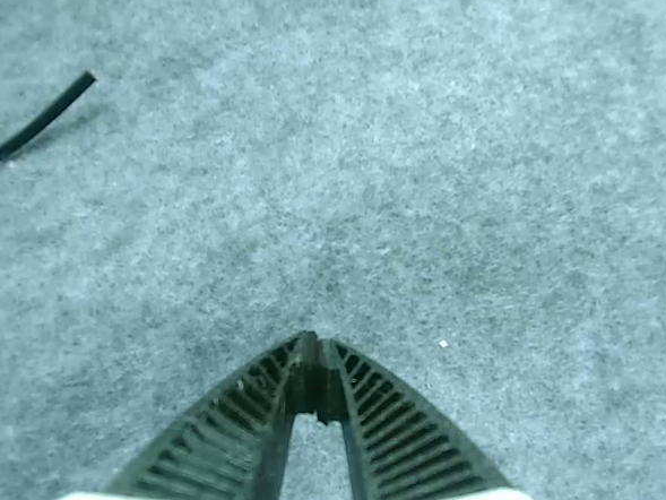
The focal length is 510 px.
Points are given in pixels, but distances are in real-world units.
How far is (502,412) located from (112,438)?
108mm

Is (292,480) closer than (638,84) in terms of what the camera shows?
Yes

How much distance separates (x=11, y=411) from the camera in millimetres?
144

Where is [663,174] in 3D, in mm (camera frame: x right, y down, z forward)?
(109, -25, 164)

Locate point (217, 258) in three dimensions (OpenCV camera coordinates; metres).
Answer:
(-0.035, 0.003, 0.157)

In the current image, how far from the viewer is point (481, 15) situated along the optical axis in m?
0.18

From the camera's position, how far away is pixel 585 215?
160 mm

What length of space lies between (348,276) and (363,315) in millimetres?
13

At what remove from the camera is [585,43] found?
0.593ft

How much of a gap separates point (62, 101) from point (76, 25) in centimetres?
3.6

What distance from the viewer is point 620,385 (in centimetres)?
14.4

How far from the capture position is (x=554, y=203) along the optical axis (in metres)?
0.16

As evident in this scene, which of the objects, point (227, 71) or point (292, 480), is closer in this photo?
point (292, 480)

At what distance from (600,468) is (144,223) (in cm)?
15.1

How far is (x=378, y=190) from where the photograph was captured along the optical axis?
0.537ft

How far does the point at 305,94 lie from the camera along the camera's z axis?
17.5cm

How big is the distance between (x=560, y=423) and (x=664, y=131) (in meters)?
0.10

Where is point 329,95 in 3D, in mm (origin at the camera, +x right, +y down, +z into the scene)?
(-1, -52, 175)

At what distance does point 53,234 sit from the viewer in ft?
0.53

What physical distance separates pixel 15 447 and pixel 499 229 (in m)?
0.15
